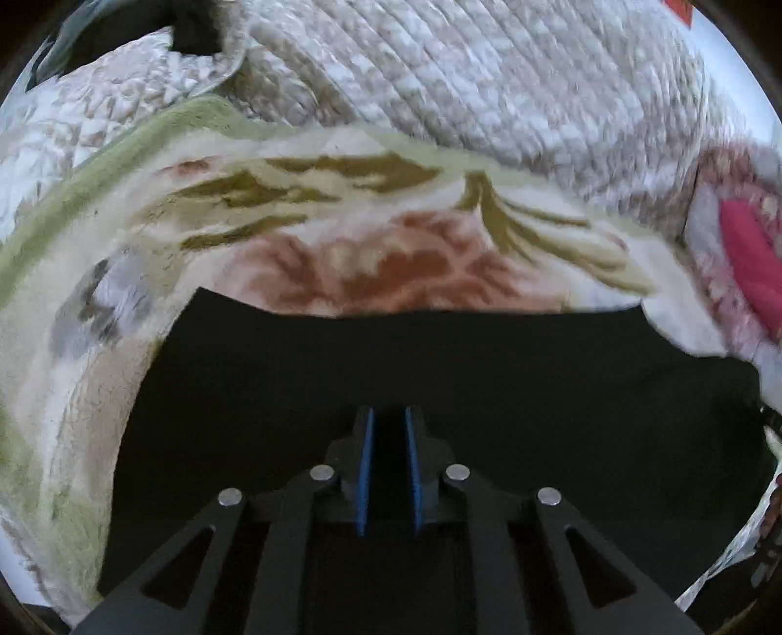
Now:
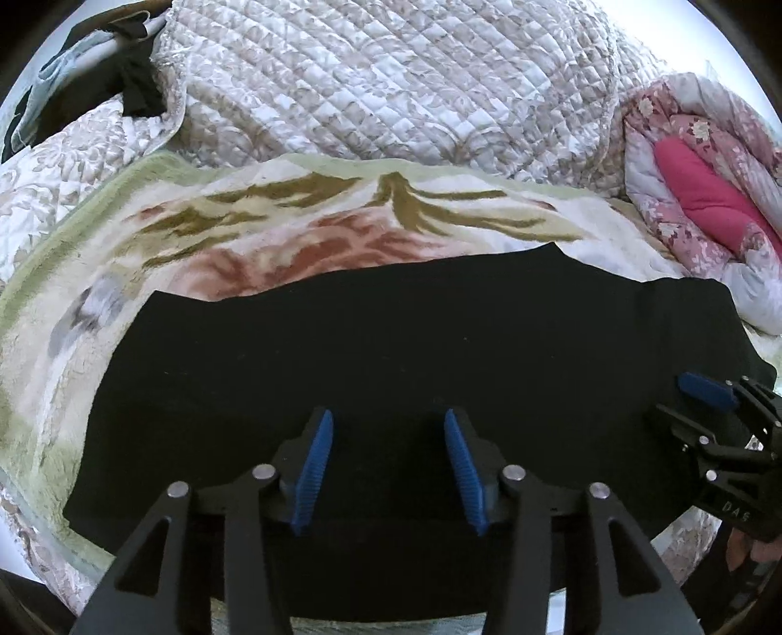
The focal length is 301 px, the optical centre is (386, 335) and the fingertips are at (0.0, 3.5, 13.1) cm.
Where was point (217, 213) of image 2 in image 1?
[279, 184]
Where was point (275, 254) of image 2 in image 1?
[352, 253]
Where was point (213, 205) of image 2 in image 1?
[275, 172]
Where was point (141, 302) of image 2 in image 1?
[179, 304]
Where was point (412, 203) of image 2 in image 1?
[499, 215]
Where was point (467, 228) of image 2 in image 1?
[555, 259]
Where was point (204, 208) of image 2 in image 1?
[263, 175]
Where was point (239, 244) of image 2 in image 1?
[307, 231]
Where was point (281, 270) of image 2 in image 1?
[363, 281]
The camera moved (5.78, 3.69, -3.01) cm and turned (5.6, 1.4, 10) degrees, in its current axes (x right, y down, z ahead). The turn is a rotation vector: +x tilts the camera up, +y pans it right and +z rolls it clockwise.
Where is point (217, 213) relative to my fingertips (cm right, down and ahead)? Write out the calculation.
Same point in image 1: (279, 184)
Lens distortion: too large to triangulate
Depth by eye ~ 23.9 cm
Right of the camera ~ -16.3 cm
Down from the camera ~ -11.7 cm
Offset = (right, down, depth) - fingertips = (-16.3, -11.7, 23.9) - (0.0, 3.5, 13.1) = (-16.3, -15.2, 10.8) cm
Between the fingers? no
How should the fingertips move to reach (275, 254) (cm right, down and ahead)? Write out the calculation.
Same point in image 1: (352, 253)
Lens distortion: too large to triangulate
Depth by eye ~ 23.6 cm
Right of the camera ~ -9.4 cm
Down from the camera ~ -6.9 cm
Offset = (right, down, depth) - fingertips = (-9.4, -6.9, 23.6) - (0.0, 3.5, 13.1) = (-9.4, -10.4, 10.5) cm
Between the fingers? no
